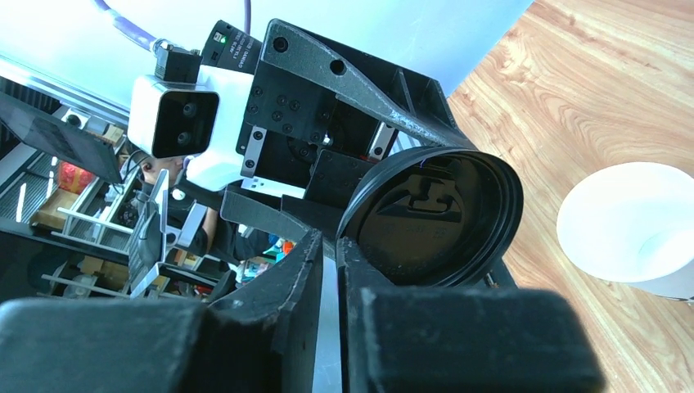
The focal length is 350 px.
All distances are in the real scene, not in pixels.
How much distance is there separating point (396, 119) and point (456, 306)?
5.47 inches

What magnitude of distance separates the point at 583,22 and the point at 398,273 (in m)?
0.51

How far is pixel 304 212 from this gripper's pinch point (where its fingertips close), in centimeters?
7.2

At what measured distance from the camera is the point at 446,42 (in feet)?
2.20

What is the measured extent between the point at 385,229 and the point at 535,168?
37.0 cm

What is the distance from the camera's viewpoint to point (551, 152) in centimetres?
43.9

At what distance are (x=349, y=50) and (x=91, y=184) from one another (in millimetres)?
4773

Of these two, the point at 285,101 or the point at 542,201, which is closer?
the point at 285,101

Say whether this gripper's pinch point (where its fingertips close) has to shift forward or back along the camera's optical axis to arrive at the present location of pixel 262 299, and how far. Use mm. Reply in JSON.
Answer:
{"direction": "back", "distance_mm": 73}

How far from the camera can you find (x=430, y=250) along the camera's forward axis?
17.5cm

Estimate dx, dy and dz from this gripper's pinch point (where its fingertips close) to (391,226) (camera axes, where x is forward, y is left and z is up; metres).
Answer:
(0.013, -0.028, 0.003)

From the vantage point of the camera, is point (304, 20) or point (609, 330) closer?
point (609, 330)

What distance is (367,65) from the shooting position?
19.8cm

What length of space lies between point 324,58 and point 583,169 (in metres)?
0.36

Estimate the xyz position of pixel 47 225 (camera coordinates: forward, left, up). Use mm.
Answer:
(3799, 3231, -339)

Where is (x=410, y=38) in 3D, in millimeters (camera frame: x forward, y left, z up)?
(661, -127, 296)

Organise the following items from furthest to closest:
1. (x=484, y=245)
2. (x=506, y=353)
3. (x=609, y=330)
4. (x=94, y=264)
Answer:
(x=94, y=264) > (x=609, y=330) > (x=484, y=245) > (x=506, y=353)

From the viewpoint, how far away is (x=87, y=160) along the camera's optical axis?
735 millimetres

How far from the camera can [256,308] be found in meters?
0.07

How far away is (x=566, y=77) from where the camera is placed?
1.517 ft

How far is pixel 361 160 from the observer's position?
0.753 feet

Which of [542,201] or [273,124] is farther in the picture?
[542,201]

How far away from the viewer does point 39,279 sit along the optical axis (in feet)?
12.26

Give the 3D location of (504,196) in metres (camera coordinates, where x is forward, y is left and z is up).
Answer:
(0.164, -0.076, -0.001)

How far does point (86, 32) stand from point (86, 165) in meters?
0.29

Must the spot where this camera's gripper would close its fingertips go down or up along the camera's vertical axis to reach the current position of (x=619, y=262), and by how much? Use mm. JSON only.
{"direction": "down", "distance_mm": 35}

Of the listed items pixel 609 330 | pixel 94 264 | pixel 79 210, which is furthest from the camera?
pixel 94 264
